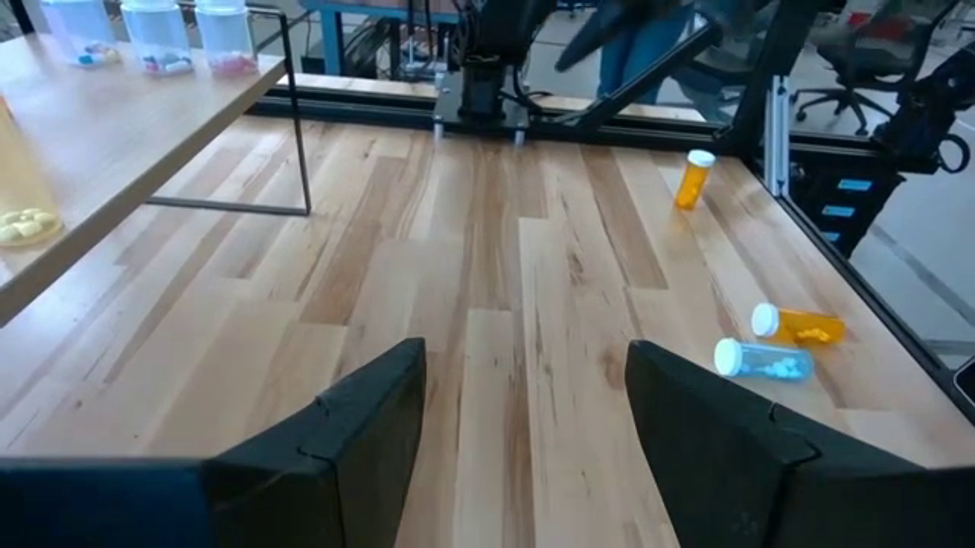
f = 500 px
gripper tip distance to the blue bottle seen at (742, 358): 29.2 cm
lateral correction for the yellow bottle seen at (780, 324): right
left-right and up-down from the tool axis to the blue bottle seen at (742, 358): right 16.7 cm, down 11.6 cm
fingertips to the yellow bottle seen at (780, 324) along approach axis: 25.1 cm
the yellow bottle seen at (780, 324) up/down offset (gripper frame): down 10.9 cm
